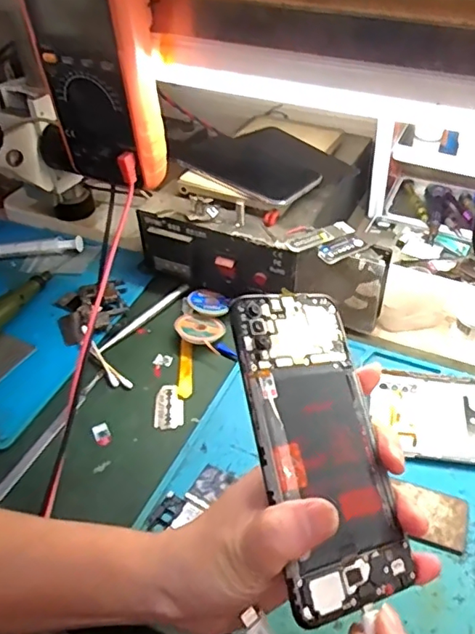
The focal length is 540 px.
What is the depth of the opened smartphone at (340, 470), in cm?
28.1
